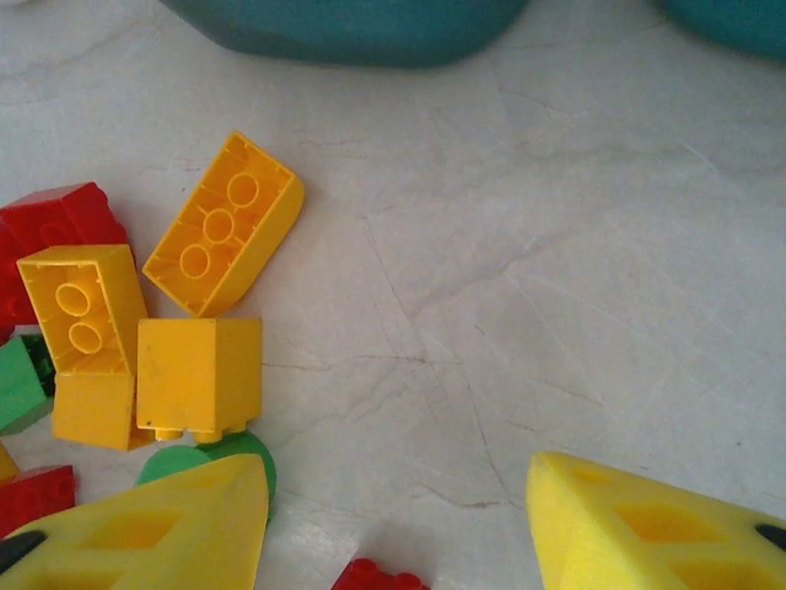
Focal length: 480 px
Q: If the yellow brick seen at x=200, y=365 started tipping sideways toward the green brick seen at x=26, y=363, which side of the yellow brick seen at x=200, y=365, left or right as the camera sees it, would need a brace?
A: left
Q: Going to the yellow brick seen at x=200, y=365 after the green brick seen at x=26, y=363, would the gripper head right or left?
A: right
